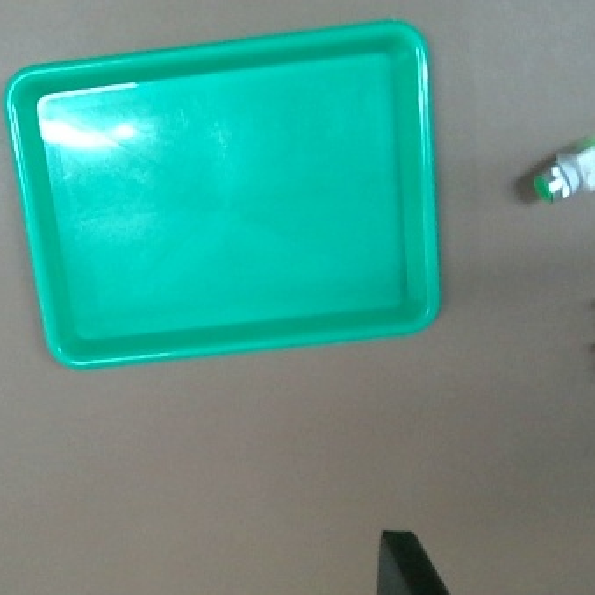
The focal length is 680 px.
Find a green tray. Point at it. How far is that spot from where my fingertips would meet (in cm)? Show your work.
Where the fingertips would meet: at (180, 570), depth ≈ 16.4 cm
Green tray: at (230, 195), depth ≈ 57.8 cm
Forward = object depth − fingertip depth = 57.8 − 16.4 = 41.4 cm
Right of the fingertips ≈ 1.7 cm
Down from the fingertips ≈ -16.2 cm
Total distance = √(forward² + right² + down²) = √(41.4² + 1.7² + (-16.2)²) = 44.5 cm
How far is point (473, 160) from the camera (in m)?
0.57
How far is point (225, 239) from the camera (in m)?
0.59
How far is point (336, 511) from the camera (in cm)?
64.9
